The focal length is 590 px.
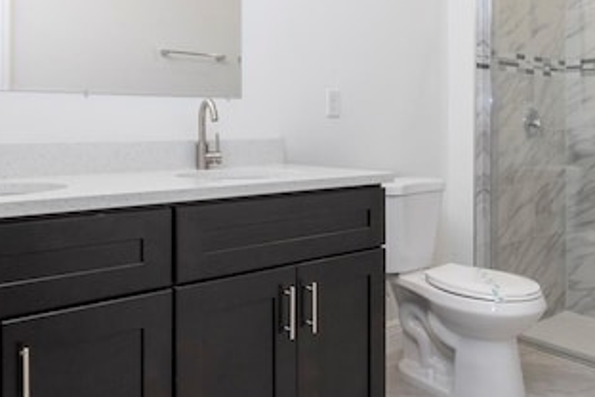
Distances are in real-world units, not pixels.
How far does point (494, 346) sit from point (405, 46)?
4.21 feet

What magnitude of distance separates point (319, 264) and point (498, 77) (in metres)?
1.69

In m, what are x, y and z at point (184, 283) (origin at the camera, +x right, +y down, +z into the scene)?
(-0.26, 0.19, 1.35)

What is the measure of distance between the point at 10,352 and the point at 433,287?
152 centimetres

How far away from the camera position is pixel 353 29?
241 cm

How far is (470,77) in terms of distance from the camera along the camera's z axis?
278 cm

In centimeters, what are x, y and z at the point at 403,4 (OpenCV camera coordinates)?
(47, -88, 263)

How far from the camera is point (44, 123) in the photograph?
162cm

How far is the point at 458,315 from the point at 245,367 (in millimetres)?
942

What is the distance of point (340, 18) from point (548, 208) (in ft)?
4.79

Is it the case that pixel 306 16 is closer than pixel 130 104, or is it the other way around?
pixel 130 104

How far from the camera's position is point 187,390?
137 cm

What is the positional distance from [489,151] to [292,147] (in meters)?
1.12

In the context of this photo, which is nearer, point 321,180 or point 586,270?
point 321,180

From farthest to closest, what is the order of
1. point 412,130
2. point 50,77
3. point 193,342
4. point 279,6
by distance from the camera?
point 412,130 → point 279,6 → point 50,77 → point 193,342

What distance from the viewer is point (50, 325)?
115 centimetres

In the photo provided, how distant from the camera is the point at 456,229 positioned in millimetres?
2892

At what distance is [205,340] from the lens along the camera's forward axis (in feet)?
4.59

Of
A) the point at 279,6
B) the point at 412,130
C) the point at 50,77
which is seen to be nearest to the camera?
the point at 50,77

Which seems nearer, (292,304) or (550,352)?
(292,304)

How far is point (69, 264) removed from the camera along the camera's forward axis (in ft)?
3.81

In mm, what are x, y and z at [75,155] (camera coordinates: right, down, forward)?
(-653, -125, 1661)

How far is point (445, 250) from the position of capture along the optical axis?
9.50 feet
